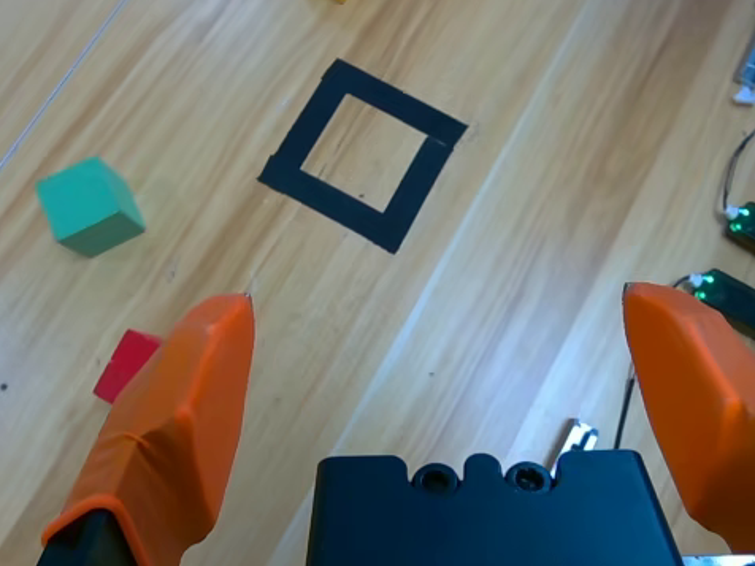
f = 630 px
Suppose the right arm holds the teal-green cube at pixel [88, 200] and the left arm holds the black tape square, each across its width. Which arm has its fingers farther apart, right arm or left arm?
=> Left arm.
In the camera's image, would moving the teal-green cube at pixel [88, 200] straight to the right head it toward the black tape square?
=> Yes.
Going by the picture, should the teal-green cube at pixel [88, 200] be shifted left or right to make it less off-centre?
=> Right.
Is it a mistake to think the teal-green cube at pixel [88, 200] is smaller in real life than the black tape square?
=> No.
